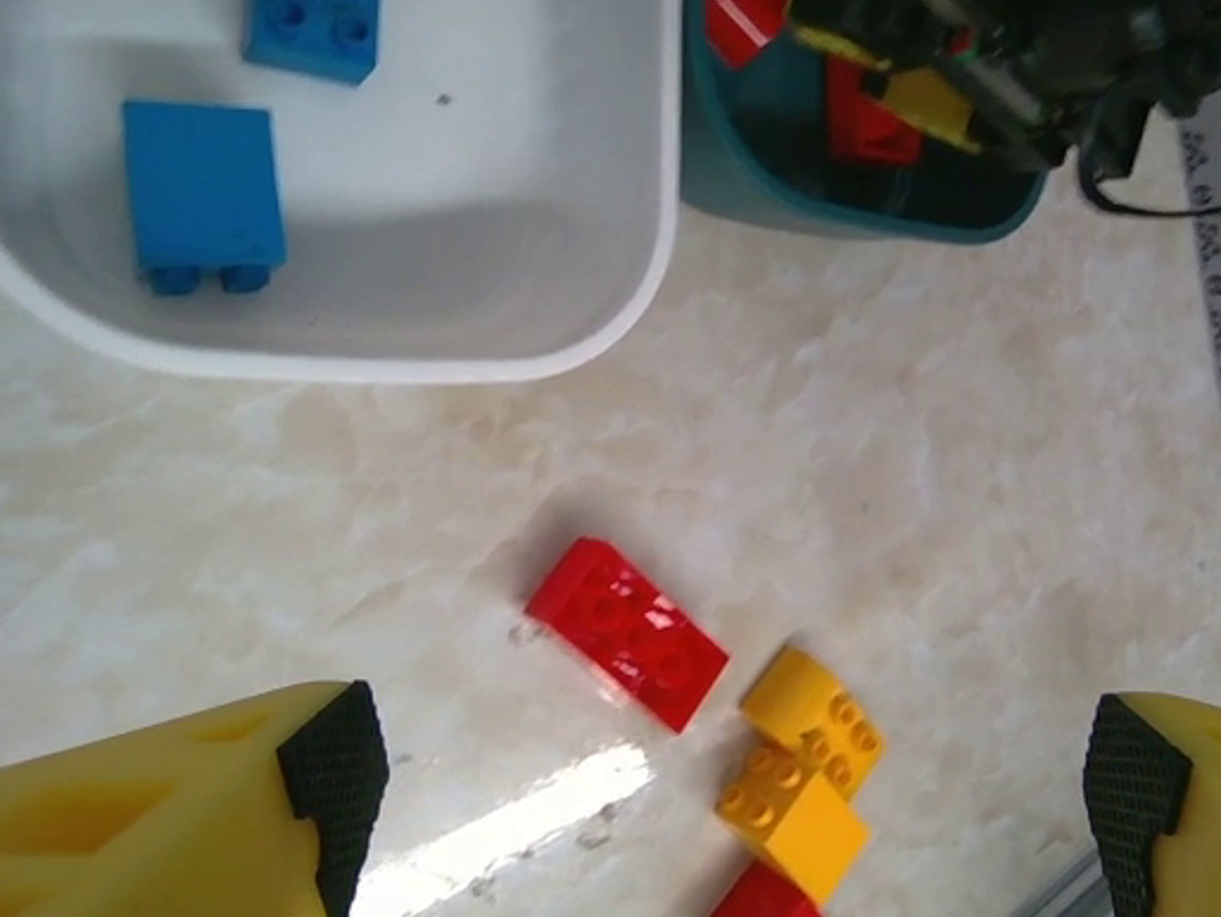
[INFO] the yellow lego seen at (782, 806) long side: 4.8 cm
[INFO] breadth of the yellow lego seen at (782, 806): 3.3 cm
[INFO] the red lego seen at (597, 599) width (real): 3.0 cm
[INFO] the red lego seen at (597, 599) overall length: 6.6 cm
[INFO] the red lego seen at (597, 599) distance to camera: 29.0 cm
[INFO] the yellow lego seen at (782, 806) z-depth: 32.0 cm
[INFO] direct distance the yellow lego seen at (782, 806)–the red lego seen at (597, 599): 10.3 cm
